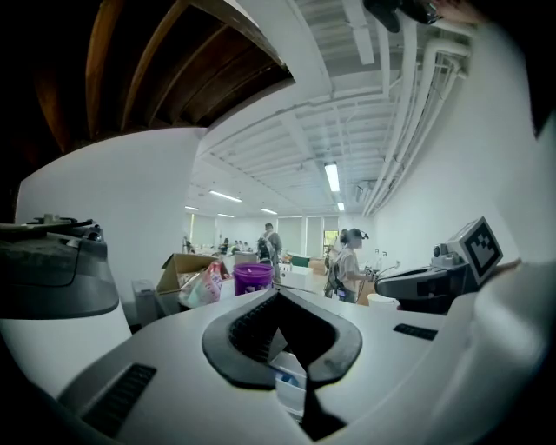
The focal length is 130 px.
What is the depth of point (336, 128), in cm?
146.1
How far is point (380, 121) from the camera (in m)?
1.13
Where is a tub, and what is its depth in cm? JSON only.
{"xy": [253, 279], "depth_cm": 43.2}
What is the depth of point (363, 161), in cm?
207.0
